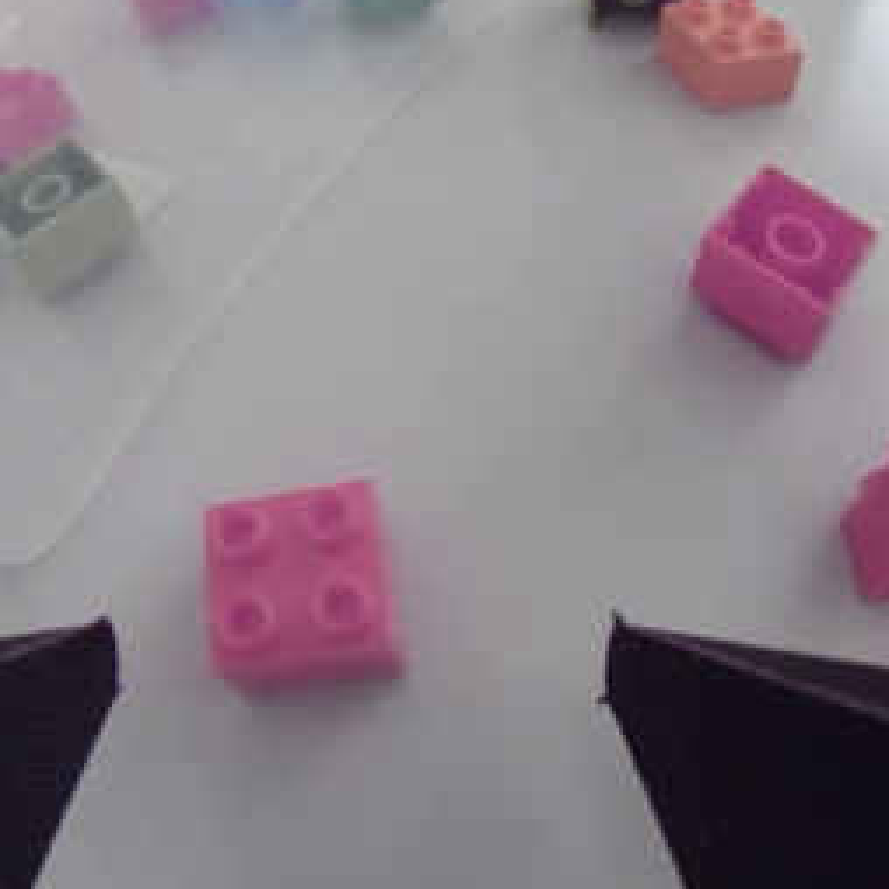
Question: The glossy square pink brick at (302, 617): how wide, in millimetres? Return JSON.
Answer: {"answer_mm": 31}

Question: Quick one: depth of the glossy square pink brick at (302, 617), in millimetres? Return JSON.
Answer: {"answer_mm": 127}

